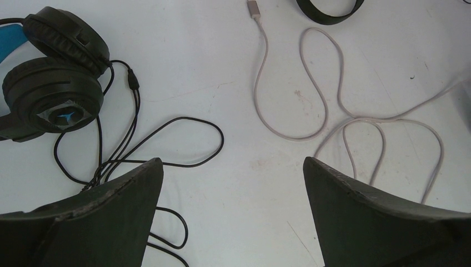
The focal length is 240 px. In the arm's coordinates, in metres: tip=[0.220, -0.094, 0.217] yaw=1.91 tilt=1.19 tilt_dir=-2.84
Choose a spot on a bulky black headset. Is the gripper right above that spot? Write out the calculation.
Bulky black headset: pixel (53, 94)
Going straight down, the gripper lands at: (218, 189)
Gap right in the picture ≈ -0.194 m
Gap up in the picture ≈ 0.095 m
Picture right, in the arm's axes = (cos(yaw), sin(yaw)) = (cos(1.91), sin(1.91)) = (-0.333, 0.943)
Picture up, in the arm's axes = (-sin(yaw), cos(yaw)) = (-0.943, -0.333)
Move = gap right × picture right + gap up × picture up = -0.194 × (-0.333, 0.943) + 0.095 × (-0.943, -0.333) = (-0.025, -0.215) m
New position = tip + move = (0.220, -0.094) + (-0.025, -0.215) = (0.195, -0.309) m
Distance to move = √((-0.025)² + (-0.215)²) = 0.216 m
Lined up (within 0.02 m)? 0.216 ≥ 0.02, so no
